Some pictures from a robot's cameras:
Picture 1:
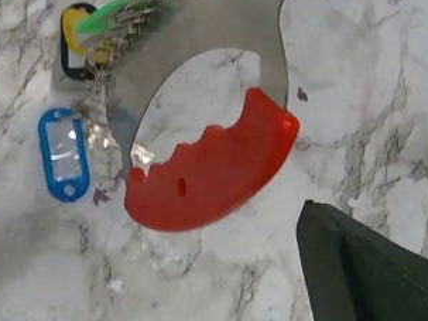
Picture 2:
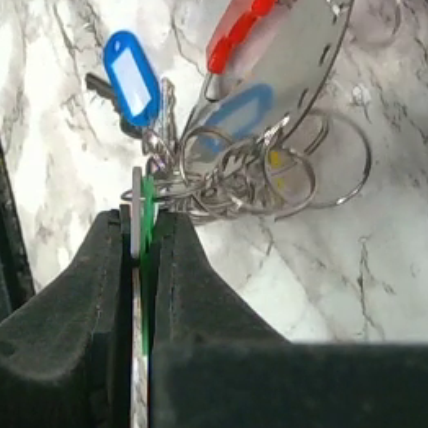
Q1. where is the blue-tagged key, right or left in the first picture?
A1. Left.

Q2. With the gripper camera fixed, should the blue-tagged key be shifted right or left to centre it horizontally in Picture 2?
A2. Right.

